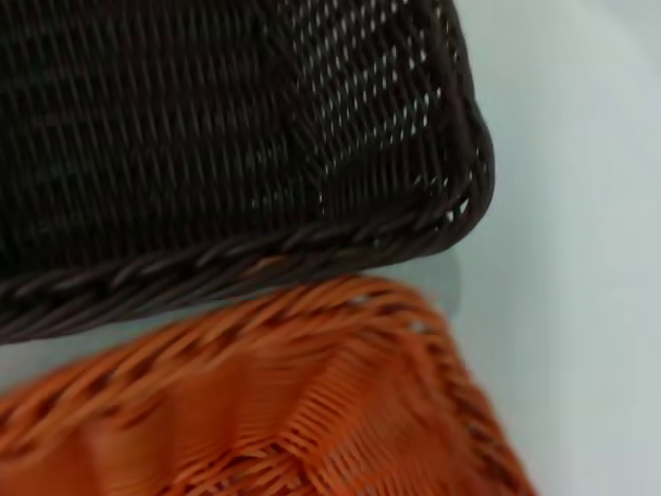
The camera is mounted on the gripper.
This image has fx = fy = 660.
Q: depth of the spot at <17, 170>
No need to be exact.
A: 11in.
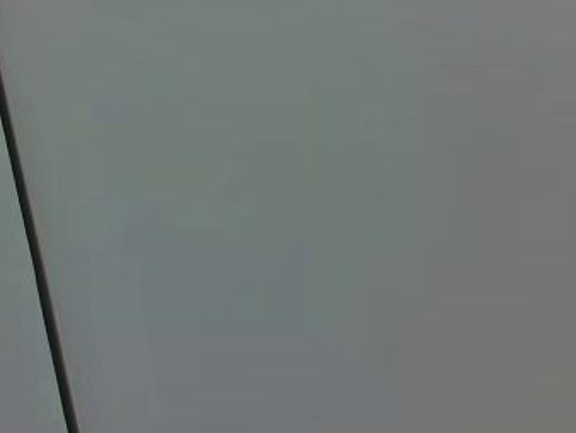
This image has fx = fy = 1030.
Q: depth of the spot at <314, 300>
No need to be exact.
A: 14in.
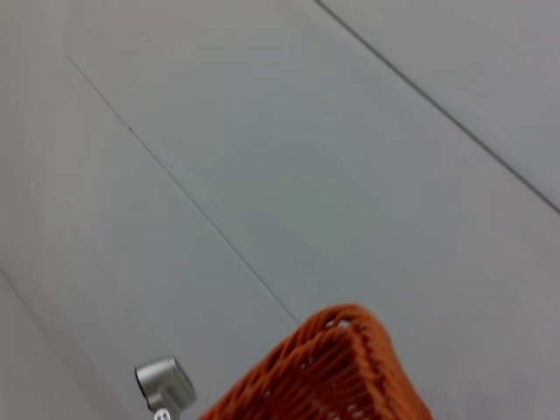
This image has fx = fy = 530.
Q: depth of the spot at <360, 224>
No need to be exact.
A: 25in.
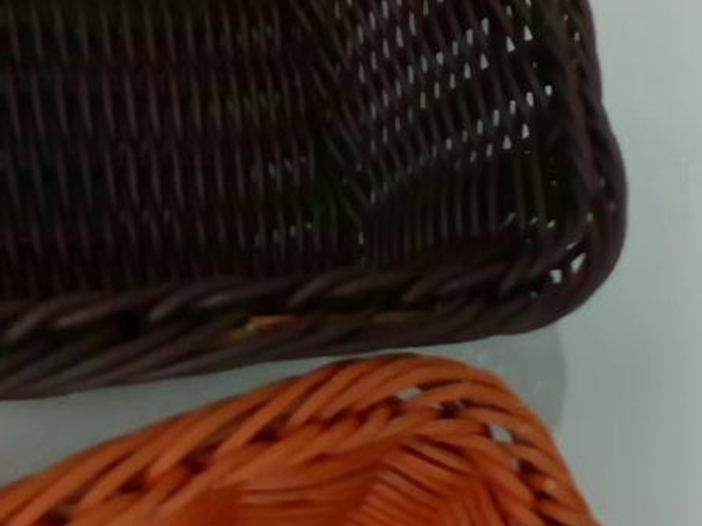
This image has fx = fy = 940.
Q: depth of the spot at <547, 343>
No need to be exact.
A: 11in.
